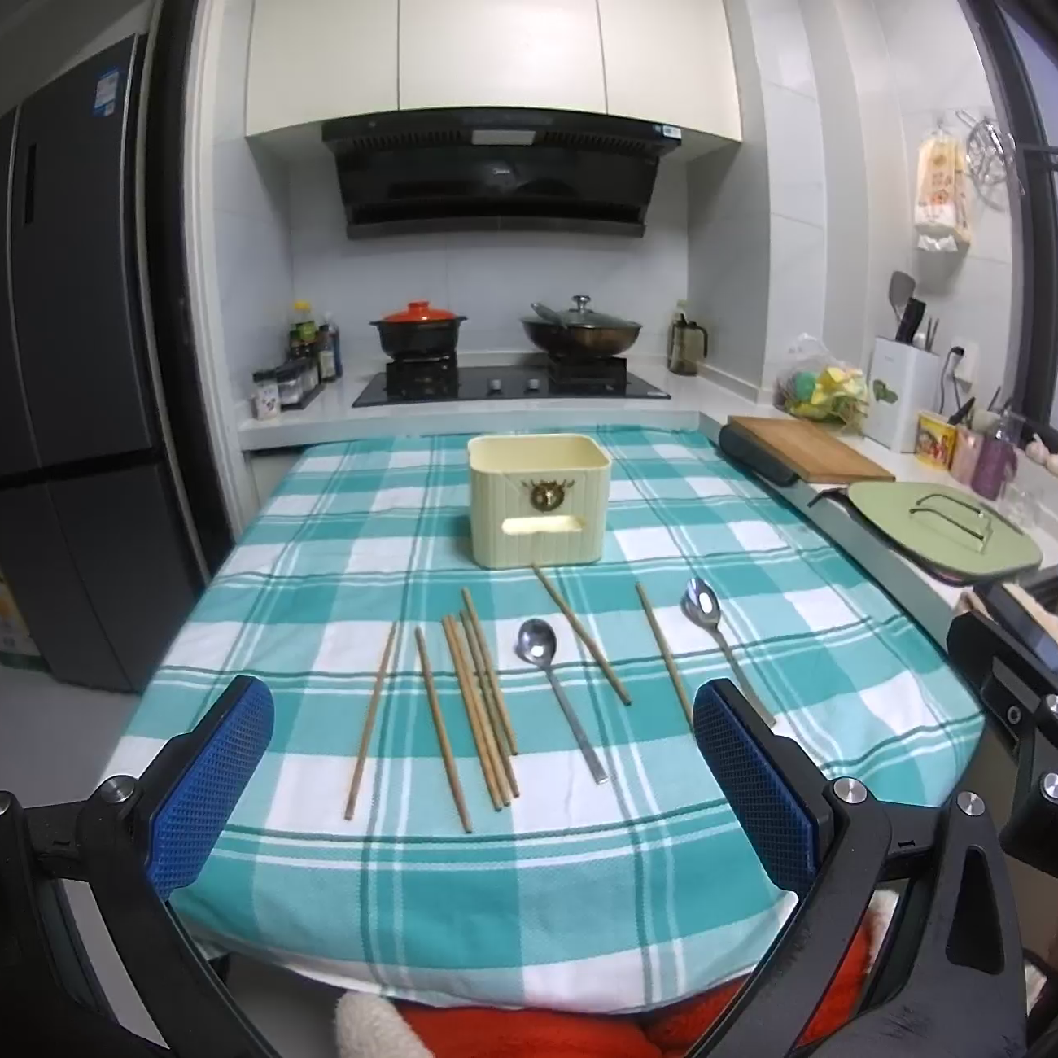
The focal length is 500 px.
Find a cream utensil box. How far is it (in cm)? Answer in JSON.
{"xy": [540, 490], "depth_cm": 54.0}
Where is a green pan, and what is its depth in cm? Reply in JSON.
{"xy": [898, 509], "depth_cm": 53.2}
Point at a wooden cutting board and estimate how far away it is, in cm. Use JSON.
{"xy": [820, 461], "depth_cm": 68.7}
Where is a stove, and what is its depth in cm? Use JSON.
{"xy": [427, 380], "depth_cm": 119.4}
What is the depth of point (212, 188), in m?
0.714
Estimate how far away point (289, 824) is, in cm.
29.2
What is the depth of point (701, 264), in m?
1.263
